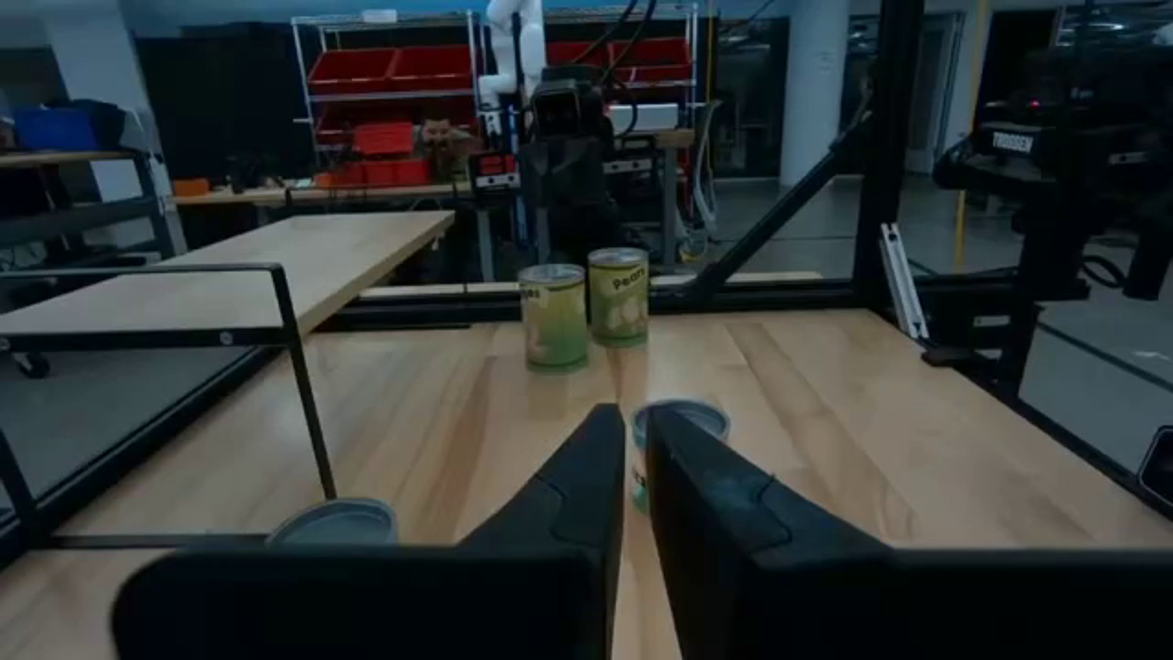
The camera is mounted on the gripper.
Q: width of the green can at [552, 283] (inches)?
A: 2.4 in
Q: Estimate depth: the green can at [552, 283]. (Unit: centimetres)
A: 58.8 cm
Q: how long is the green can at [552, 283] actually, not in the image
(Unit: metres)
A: 0.110 m
